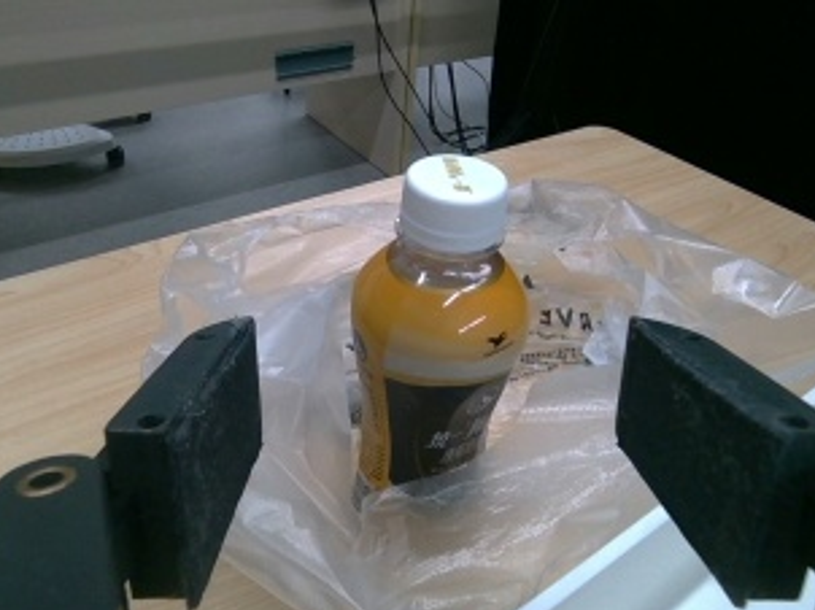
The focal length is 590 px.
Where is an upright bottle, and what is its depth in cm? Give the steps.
Position in the image: (435, 330)
Endpoints: (351, 330), (527, 325)
Apparent span = √((527 − 351)² + (330 − 325)²) = 176 px
True span ≈ 5.4 cm
Distance from the camera = focal length × true span ÷ apparent span = 590 × 5.4 ÷ 176 = 18.1 cm
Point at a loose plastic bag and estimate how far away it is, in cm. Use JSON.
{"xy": [640, 284], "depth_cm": 33.3}
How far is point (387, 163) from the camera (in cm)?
179.8
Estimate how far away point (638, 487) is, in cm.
18.2
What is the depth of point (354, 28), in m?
1.453
